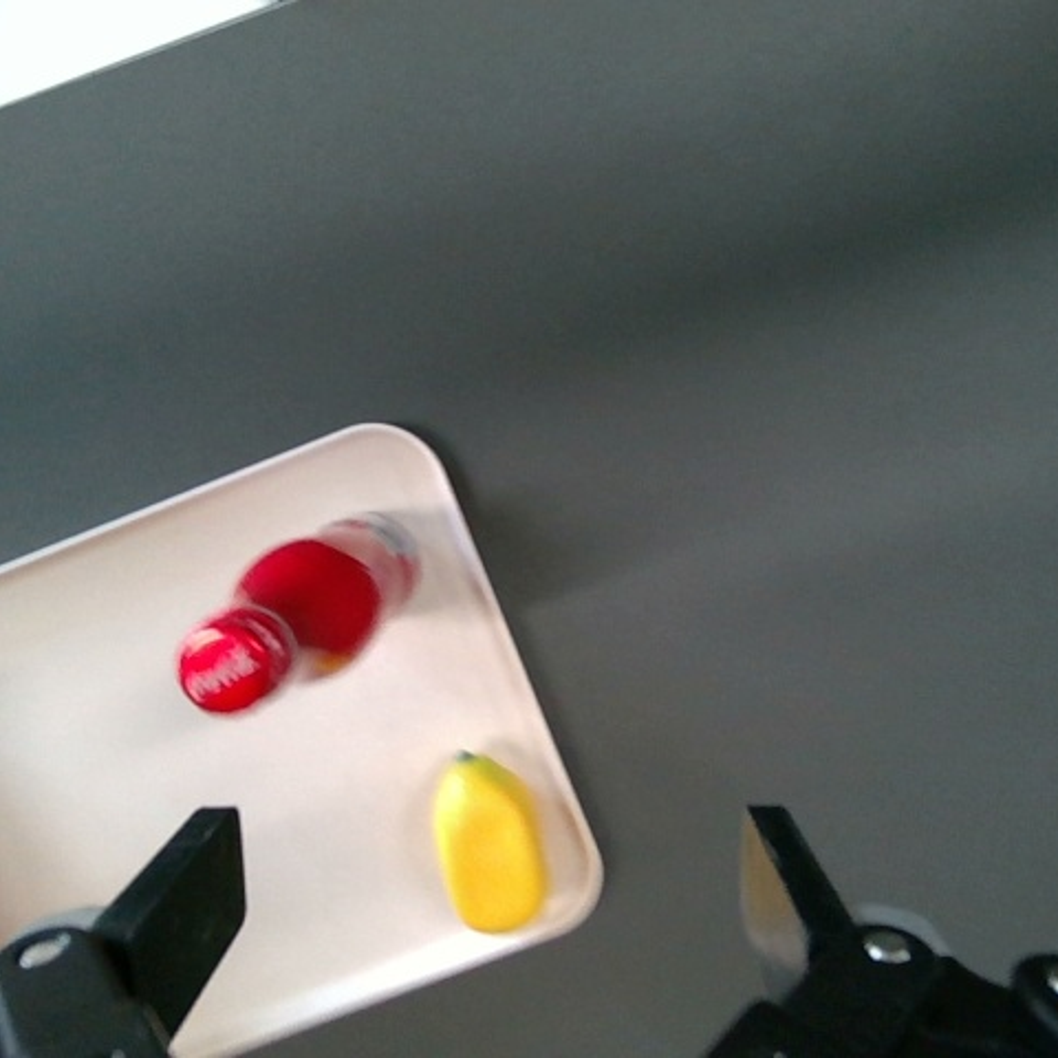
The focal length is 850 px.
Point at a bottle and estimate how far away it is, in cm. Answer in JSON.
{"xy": [311, 609], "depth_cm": 27.0}
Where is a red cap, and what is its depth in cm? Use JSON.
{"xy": [234, 657], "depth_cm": 23.2}
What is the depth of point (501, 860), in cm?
37.4
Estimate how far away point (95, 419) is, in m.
0.395
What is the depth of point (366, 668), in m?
0.407
